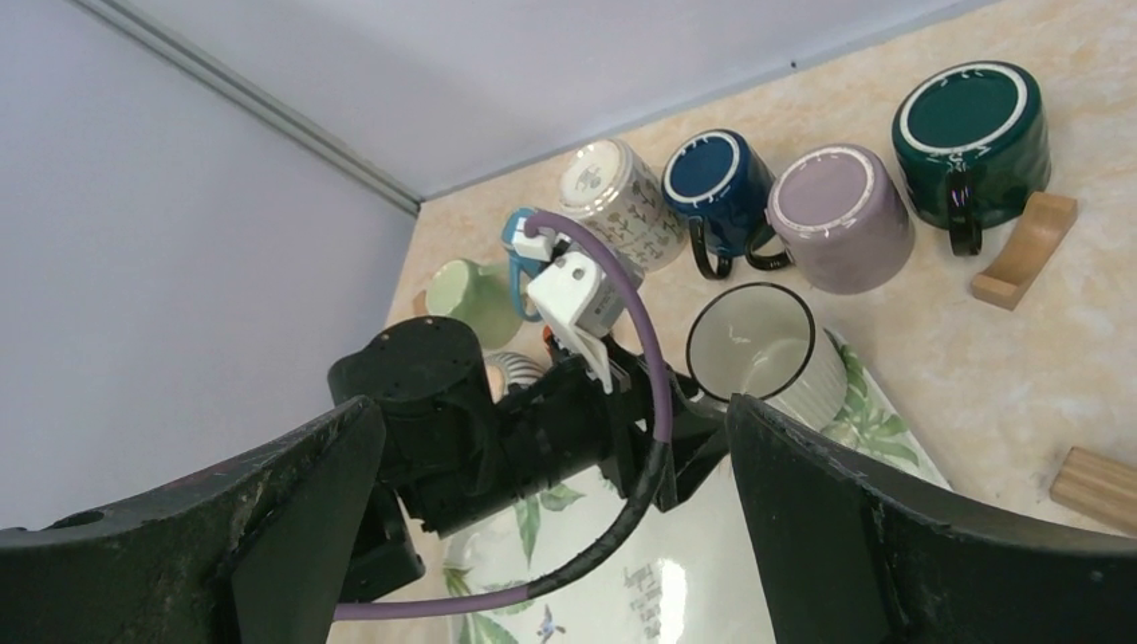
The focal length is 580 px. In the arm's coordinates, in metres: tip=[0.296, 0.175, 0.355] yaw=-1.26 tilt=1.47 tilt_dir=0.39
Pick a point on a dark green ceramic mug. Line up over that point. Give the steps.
Dark green ceramic mug: at (968, 124)
Where the gripper would land: (876, 578)
Error right in the image ≈ 0.145 m
Error up in the image ≈ 0.244 m
Image right, in the arm's axes = (cos(yaw), sin(yaw)) = (cos(-1.26), sin(-1.26)) = (0.306, -0.952)
Image up, in the arm's axes = (-sin(yaw), cos(yaw)) = (0.952, 0.306)
Move = error right × image right + error up × image up = 0.145 × (0.306, -0.952) + 0.244 × (0.952, 0.306) = (0.277, -0.063) m
Target = tip + move = (0.296, 0.175) + (0.277, -0.063) = (0.573, 0.112) m
Distance to move = √(0.277² + (-0.063)²) = 0.284 m
Lined up before moving (within 0.02 m)? 0.284 ≥ 0.02, so no
